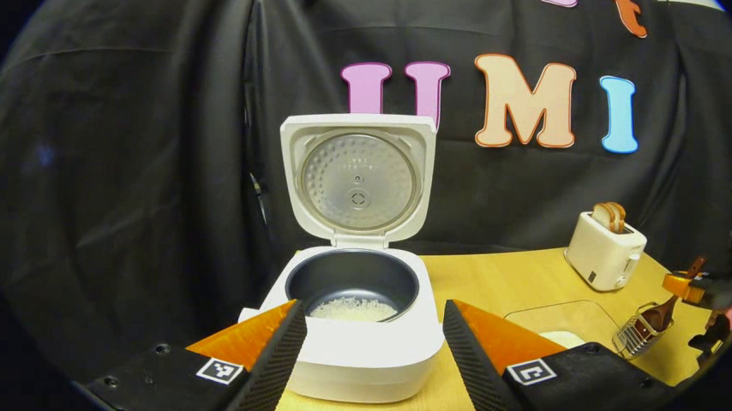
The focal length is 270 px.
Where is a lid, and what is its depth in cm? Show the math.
Location: (357, 155)
Edges: (288, 181), (430, 181)
Apparent span = 430 − 288 = 142 px
Real span ≈ 21.9 cm
Depth = focal length × real span / apparent span = 270 × 21.9 / 142 = 41.6 cm
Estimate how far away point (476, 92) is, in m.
0.651
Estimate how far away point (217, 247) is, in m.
0.632
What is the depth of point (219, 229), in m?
0.632
